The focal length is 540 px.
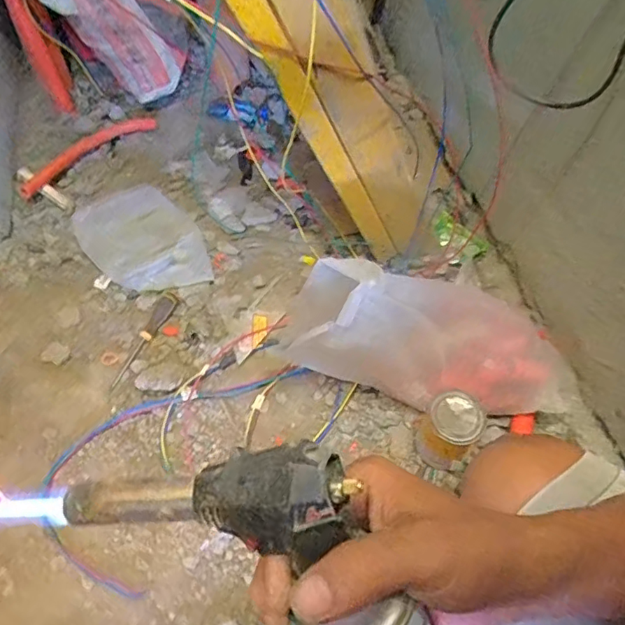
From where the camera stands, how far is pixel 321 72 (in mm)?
760

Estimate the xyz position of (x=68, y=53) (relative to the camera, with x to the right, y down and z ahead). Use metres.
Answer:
(-0.622, -0.660, 1.376)

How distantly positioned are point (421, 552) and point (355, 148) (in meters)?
0.724

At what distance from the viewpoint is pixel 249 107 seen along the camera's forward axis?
1.346m

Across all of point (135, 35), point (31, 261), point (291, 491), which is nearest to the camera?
point (291, 491)

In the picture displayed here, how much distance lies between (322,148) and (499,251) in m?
0.388

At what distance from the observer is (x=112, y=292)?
1054 mm

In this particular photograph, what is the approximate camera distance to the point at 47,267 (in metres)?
1.086

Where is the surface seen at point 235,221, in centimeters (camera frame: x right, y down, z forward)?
(-16.3, -19.4, 115.1)

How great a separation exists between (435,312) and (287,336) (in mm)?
303

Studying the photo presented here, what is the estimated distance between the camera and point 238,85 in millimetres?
1348

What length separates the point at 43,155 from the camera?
53.32 inches

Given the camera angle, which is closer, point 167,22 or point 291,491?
point 291,491

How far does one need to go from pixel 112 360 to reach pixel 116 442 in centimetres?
14.1

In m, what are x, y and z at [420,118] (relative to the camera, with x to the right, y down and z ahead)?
(0.245, -0.440, 1.225)

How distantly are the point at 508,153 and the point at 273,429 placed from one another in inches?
22.53

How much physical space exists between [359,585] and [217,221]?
103.1cm

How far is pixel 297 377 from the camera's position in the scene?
91.1cm

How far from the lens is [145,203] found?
3.729 feet

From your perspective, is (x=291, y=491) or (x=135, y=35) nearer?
(x=291, y=491)

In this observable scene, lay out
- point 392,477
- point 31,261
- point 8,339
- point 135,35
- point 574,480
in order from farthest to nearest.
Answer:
point 135,35
point 31,261
point 8,339
point 574,480
point 392,477

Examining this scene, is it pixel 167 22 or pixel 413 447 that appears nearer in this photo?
pixel 413 447

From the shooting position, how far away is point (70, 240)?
1137 mm
